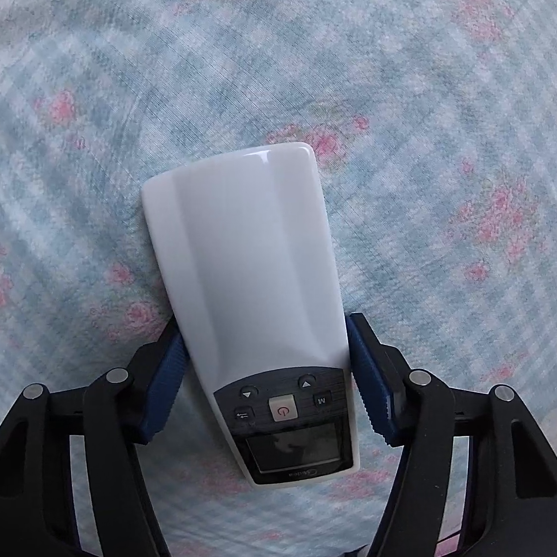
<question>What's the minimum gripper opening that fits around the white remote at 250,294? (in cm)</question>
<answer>4.8 centimeters</answer>
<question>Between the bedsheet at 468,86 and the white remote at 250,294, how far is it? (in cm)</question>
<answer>10.4 centimeters</answer>
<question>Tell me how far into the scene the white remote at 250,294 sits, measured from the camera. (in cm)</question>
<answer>8.3 centimeters</answer>
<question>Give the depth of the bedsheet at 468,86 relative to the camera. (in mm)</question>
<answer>83 millimeters</answer>
